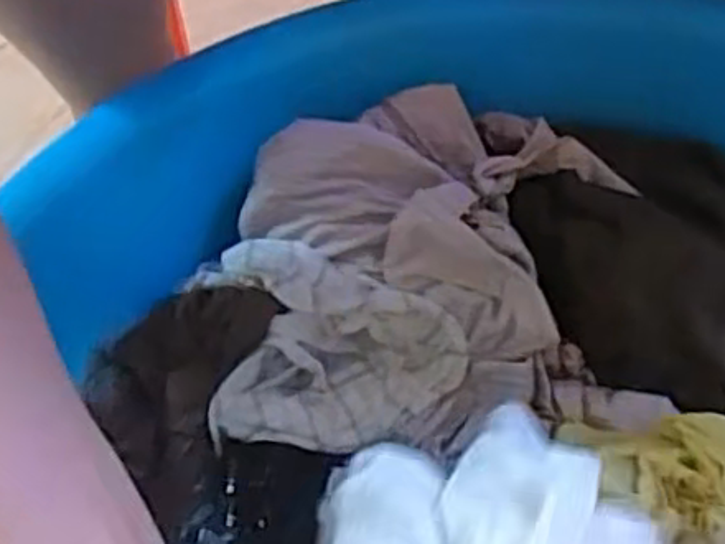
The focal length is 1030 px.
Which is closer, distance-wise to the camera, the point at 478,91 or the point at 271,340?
the point at 271,340

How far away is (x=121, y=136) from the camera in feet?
1.533

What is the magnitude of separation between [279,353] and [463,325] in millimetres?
82

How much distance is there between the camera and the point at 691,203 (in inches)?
19.12

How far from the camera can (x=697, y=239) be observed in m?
0.429

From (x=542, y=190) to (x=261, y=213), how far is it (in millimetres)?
130

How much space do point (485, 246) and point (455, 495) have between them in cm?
12.7

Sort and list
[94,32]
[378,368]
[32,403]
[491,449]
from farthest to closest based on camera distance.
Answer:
1. [378,368]
2. [94,32]
3. [491,449]
4. [32,403]

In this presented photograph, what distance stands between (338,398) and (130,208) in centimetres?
12.9

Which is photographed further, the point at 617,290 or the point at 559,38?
the point at 559,38

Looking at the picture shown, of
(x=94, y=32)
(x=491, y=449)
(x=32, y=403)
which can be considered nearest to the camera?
(x=32, y=403)

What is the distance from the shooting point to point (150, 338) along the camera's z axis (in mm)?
465

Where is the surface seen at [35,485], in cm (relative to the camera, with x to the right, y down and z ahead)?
(-9.3, 6.1, 29.6)

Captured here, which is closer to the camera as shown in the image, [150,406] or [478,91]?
[150,406]

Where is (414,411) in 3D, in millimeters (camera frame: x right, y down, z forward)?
(23, 63, 462)

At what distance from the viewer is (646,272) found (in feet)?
1.409

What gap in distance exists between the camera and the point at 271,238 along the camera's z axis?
487 mm

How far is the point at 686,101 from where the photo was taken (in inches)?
19.34

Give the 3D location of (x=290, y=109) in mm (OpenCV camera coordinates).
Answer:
(-34, -78, 496)

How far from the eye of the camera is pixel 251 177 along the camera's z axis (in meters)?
0.497

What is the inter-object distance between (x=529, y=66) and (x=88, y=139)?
0.704 ft

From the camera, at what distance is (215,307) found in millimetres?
458

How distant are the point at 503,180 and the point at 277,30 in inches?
5.16
